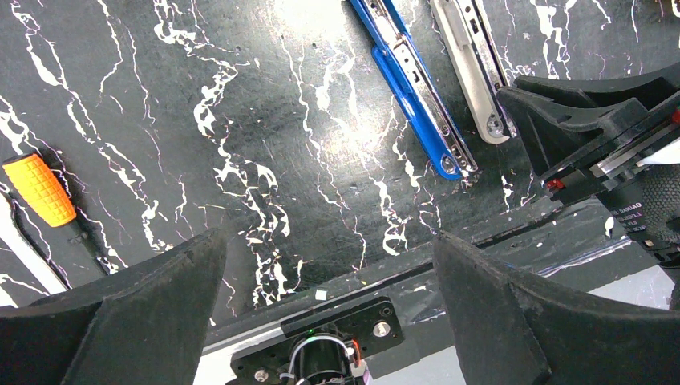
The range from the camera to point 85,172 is 0.31 m.
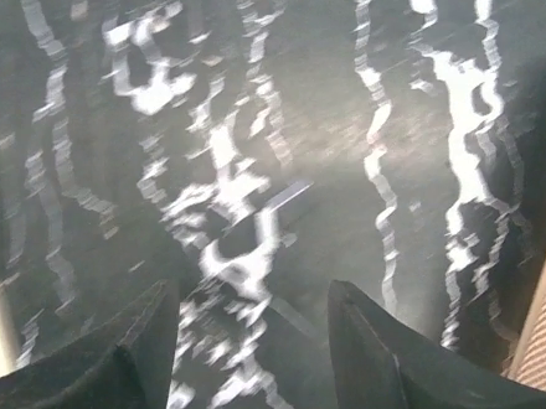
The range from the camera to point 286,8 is 0.22 m.
